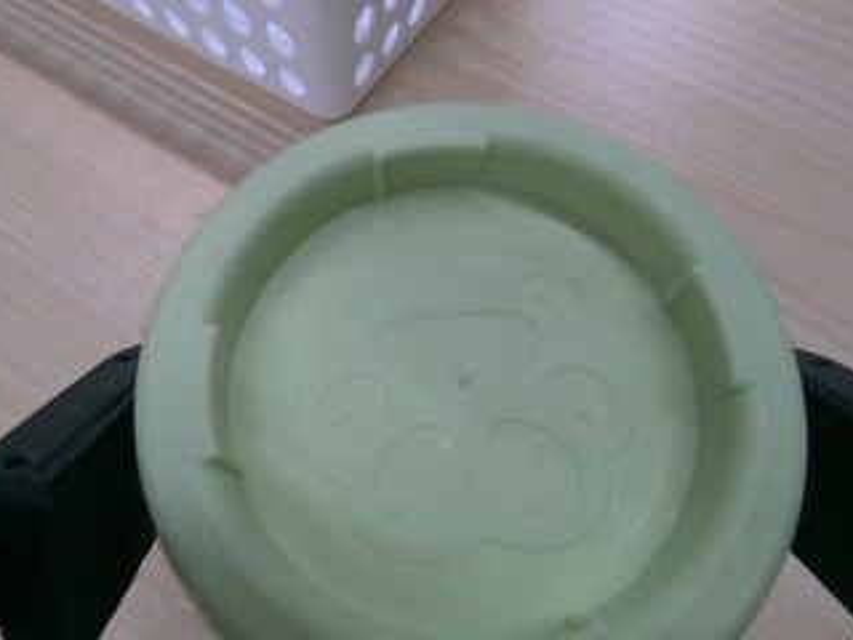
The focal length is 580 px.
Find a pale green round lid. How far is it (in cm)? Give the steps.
Location: (470, 420)
Endpoints: (139, 373), (795, 373)
Apparent size = 795 − 139 = 656 px
True size ≈ 7.8 cm
Depth = focal length × true size ÷ apparent size = 580 × 7.8 ÷ 656 = 6.9 cm
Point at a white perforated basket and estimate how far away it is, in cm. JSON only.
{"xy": [313, 49], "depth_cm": 14.4}
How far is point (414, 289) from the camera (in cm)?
7.6
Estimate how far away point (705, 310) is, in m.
0.073
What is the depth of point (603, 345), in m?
0.075
